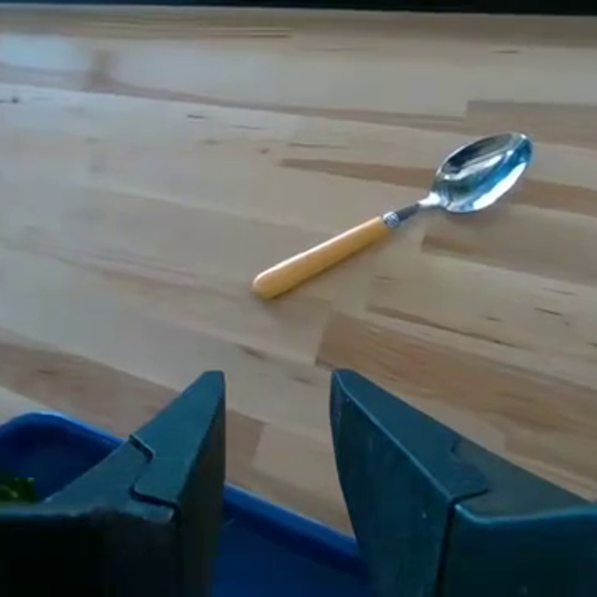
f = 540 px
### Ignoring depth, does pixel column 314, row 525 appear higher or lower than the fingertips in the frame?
lower

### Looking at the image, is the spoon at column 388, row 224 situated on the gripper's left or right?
right

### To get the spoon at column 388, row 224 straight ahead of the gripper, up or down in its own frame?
down

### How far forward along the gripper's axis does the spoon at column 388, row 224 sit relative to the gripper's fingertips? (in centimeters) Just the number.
25.6

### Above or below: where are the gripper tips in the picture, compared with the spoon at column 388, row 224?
below

